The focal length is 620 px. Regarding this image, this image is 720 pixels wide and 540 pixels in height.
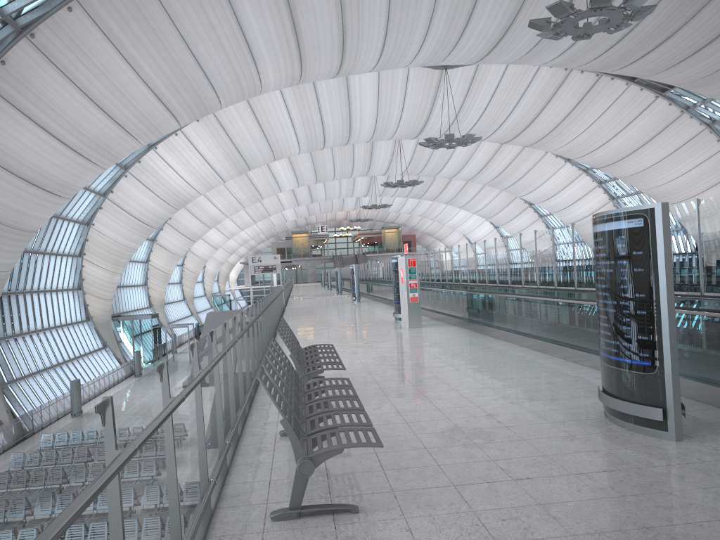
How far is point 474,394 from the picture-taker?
7.12m

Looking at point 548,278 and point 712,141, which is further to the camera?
point 712,141

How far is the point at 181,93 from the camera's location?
26386mm

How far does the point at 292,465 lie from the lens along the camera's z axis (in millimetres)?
4865

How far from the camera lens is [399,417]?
6.24 metres

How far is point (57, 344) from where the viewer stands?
37.5 m

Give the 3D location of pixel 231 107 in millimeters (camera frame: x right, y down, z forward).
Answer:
(-8129, -10311, 39500)

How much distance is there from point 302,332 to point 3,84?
48.9ft

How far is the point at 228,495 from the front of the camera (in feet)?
14.0

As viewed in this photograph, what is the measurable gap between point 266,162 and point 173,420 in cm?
4587

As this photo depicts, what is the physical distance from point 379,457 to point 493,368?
14.2ft

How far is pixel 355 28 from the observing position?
26.2 meters

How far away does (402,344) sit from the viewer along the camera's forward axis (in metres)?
12.3

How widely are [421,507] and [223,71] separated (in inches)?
996

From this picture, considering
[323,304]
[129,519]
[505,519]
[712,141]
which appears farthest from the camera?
[712,141]

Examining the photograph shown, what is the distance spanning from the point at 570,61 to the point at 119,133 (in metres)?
22.6

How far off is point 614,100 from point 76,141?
34529 millimetres

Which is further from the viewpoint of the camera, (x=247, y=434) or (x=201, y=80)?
(x=201, y=80)

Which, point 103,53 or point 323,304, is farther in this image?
point 323,304

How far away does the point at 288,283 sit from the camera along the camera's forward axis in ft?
169

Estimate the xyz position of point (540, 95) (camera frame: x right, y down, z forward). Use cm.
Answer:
(1240, -1201, 4287)

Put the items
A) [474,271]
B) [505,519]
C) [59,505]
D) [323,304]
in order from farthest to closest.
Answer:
1. [323,304]
2. [474,271]
3. [505,519]
4. [59,505]

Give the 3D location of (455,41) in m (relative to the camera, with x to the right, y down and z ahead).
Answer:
(4.43, -10.63, 28.97)
